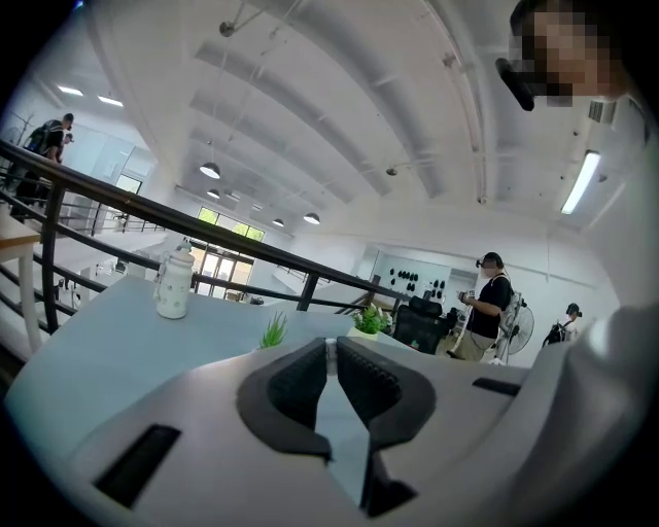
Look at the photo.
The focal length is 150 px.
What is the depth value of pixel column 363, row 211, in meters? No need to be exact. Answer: 4.77
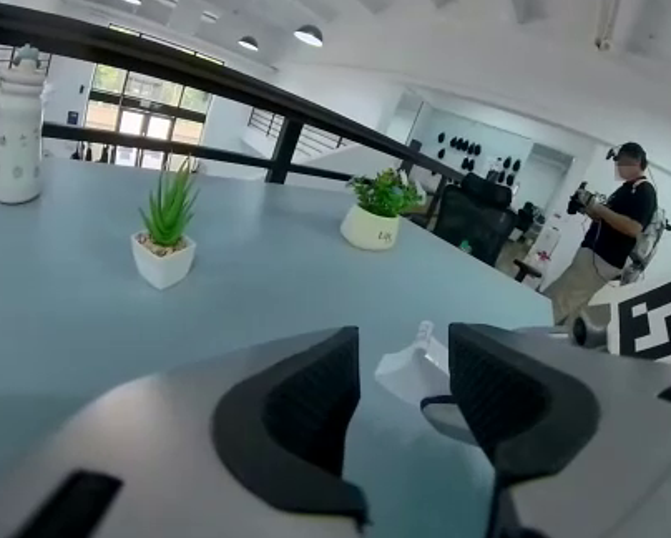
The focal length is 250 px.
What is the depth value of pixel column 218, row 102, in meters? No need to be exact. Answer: 4.82
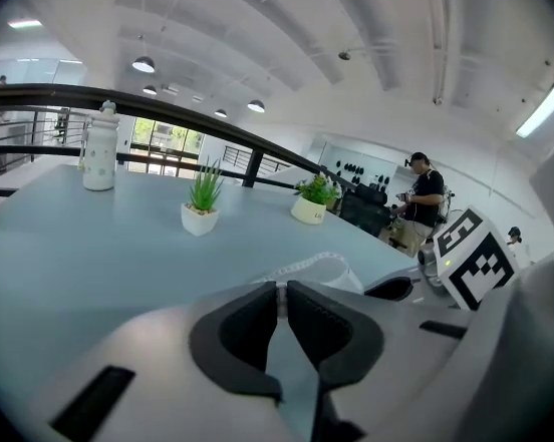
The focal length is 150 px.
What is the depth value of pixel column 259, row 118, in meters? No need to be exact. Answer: 5.02
